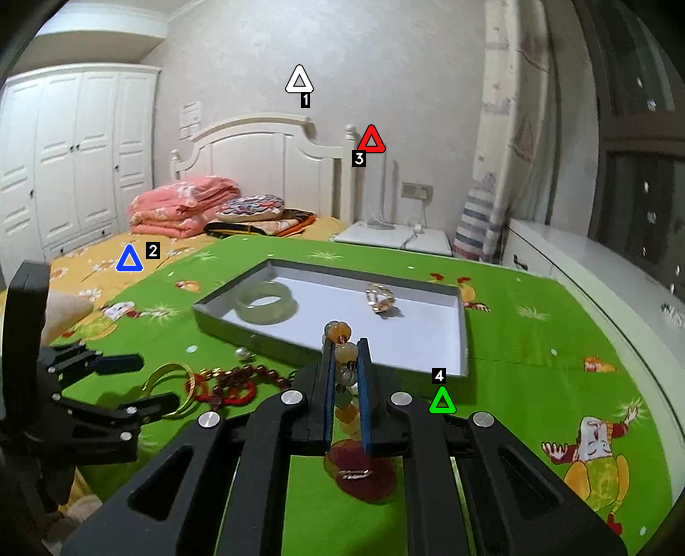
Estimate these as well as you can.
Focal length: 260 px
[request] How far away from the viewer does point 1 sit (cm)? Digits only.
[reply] 125.3
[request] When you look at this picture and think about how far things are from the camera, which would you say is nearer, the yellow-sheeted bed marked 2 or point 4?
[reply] point 4
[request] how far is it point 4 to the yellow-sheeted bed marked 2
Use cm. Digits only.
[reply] 140.2
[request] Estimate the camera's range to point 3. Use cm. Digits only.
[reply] 130.3
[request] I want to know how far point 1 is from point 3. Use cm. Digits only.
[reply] 63.2
